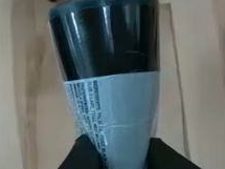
How much extra depth does the point at (177, 136) have over the white label seen at (106, 79)?
~17.0 centimetres
Would you say the point at (221, 77) sits under 20 centimetres away from the camera?
No
How far away does the point at (199, 20) sit from the point where this was shot?
~28.1 centimetres
What distance separates the point at (165, 77) from the camera?
~27.3 centimetres
The point at (61, 131) is how far from the camera?
~27.6 centimetres
Depth of the point at (198, 109) from the viewer?
~26.1 centimetres
is the point at (49, 126) closer than 20 centimetres to the camera
No
